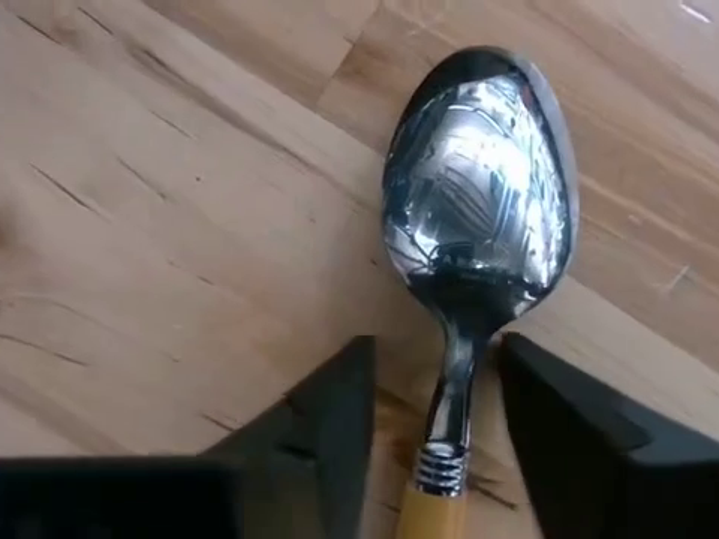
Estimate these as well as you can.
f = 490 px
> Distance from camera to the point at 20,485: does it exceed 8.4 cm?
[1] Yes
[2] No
2
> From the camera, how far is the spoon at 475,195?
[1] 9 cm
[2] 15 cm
1
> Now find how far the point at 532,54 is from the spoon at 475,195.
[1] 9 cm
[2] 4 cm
2
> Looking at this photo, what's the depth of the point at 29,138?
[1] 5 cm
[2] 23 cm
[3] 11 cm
3
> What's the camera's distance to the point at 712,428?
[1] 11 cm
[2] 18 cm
1
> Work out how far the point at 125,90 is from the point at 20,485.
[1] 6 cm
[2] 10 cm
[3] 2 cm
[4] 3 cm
2
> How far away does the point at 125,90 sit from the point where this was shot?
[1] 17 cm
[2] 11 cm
2
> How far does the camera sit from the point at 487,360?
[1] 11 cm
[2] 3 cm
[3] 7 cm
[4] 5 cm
1
